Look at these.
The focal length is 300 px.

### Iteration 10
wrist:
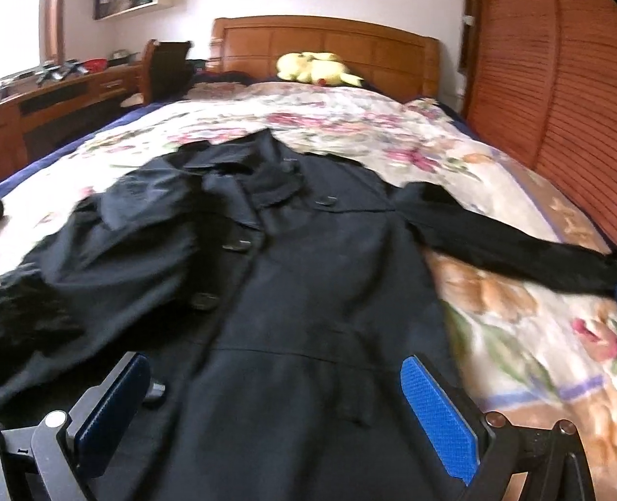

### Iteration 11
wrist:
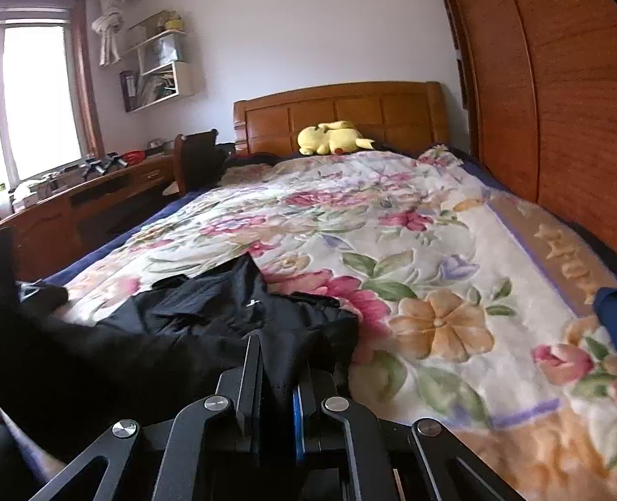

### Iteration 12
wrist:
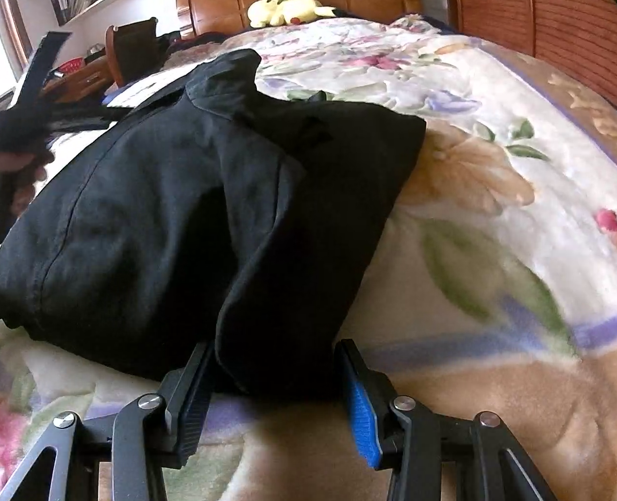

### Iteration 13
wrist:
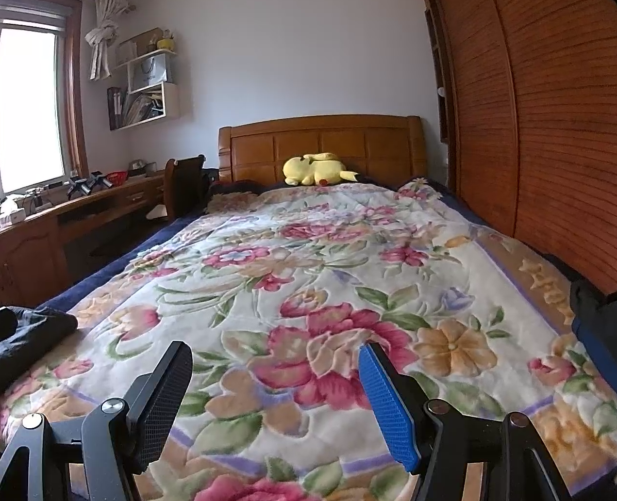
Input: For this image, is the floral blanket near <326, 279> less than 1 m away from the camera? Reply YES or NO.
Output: YES.
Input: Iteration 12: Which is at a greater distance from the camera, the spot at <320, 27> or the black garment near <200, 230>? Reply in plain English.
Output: The spot at <320, 27> is further away.
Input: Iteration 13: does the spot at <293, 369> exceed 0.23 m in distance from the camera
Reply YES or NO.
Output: YES.
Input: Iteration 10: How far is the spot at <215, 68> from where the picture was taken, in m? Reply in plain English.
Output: It's about 1.619 m away.
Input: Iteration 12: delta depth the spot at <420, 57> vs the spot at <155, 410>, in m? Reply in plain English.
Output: Just about 0.427 m.
